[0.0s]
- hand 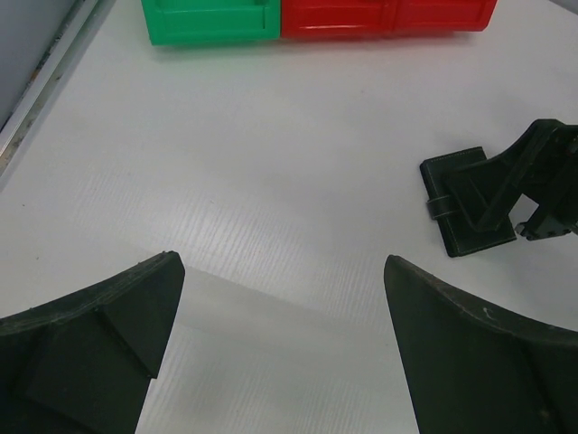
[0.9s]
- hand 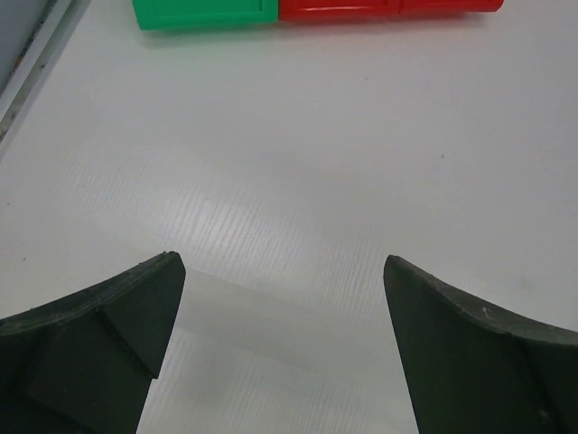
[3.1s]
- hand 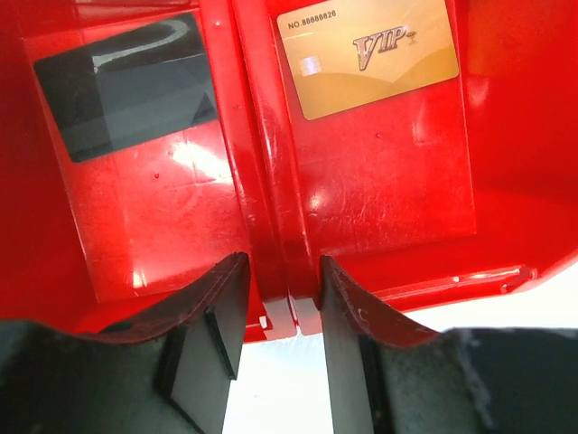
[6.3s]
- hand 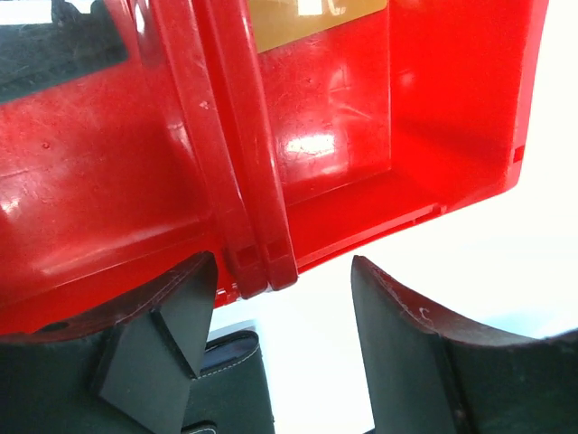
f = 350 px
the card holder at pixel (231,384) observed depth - 21.6 centimeters
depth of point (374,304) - 10.3 centimeters
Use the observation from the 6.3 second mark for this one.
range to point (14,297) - 16.6 centimeters
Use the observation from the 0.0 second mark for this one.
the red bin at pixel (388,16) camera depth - 36.3 centimeters
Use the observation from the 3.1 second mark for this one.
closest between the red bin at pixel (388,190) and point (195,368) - point (195,368)
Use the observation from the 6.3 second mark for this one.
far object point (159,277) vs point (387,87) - point (387,87)
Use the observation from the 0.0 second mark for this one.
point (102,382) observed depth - 9.0 centimeters
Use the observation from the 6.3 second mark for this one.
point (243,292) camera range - 11.8 centimeters
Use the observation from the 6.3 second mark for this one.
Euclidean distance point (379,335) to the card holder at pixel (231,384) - 14.9 centimeters
